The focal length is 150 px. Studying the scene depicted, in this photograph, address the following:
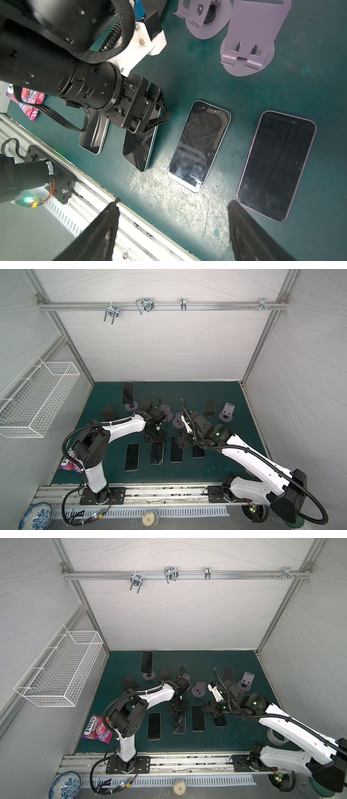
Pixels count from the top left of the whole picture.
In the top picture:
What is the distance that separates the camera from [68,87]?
0.451 feet

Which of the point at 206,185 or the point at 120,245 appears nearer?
the point at 206,185

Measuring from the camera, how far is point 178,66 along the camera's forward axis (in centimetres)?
29.1

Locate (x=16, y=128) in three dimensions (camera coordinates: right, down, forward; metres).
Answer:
(-0.498, -0.008, 0.464)

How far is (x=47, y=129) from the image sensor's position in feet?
1.363

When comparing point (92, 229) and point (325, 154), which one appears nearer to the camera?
point (92, 229)

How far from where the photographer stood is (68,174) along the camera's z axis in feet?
1.200

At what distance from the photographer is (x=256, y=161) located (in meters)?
0.233

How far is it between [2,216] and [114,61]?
0.631 m

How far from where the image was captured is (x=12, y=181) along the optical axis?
300mm

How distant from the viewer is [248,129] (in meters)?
0.244

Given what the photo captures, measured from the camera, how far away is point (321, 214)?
0.208 m

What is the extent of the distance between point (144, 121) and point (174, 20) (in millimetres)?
231

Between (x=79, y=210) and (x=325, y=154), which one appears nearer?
(x=325, y=154)

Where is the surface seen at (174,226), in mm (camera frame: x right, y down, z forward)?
(3, 167, 279)

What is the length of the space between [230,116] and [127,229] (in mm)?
299

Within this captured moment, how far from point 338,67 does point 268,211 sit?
22.1 centimetres
